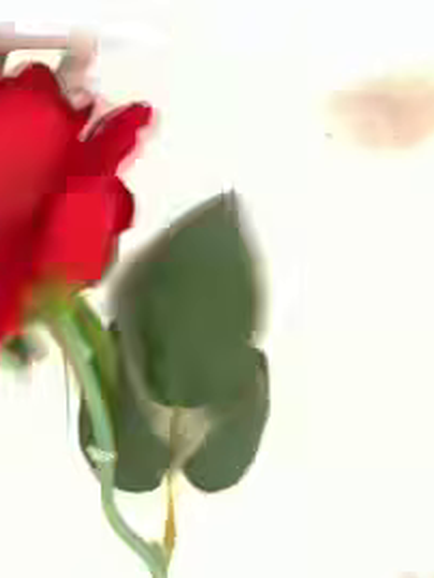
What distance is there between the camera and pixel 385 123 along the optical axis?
31.2 cm

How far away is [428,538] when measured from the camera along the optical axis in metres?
0.32

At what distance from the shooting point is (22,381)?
270 mm

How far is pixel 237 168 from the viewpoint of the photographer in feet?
0.96

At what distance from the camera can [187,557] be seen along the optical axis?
0.951ft

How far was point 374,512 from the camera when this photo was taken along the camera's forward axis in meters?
0.31

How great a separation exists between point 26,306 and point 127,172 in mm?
91

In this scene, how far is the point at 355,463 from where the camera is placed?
12.15 inches

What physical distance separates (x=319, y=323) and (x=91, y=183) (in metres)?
0.13

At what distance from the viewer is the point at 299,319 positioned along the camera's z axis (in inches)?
11.89

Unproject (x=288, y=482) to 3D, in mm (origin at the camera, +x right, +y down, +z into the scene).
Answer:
(25, 66, 301)

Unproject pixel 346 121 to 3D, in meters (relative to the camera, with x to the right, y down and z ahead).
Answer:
(0.048, -0.062, 0.307)

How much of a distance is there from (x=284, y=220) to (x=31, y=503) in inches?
4.90

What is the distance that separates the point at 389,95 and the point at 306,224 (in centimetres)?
5.7

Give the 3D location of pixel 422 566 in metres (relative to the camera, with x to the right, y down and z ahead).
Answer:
(0.075, 0.100, 0.315)

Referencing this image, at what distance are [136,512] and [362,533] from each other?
0.276ft

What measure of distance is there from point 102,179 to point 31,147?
0.02 m

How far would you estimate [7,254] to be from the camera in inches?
7.76
